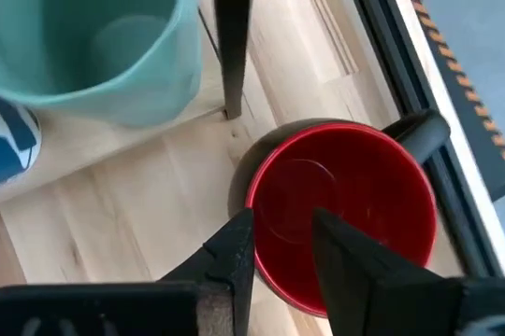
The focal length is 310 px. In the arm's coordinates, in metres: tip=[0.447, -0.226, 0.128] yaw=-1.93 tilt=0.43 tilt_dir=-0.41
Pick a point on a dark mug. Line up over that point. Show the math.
Dark mug: pixel (375, 192)
Spot straight below the gripper: (270, 208)
Gap right in the image ≈ 0.054 m
Gap up in the image ≈ 0.010 m
Image right, in the arm's axes = (cos(yaw), sin(yaw)) = (cos(-1.93), sin(-1.93)) = (-0.352, -0.936)
Image up, in the arm's axes = (-sin(yaw), cos(yaw)) = (0.936, -0.352)
Move = gap right * image right + gap up * image up = 0.054 * (-0.352, -0.936) + 0.010 * (0.936, -0.352) = (-0.010, -0.054) m
Goal = tip + move = (0.447, -0.226) + (-0.010, -0.054) = (0.437, -0.280) m
Length of the move = sqrt((-0.010)^2 + (-0.054)^2) = 0.055 m
Lined up already (within 0.02 m)? 0.055 >= 0.02, so no
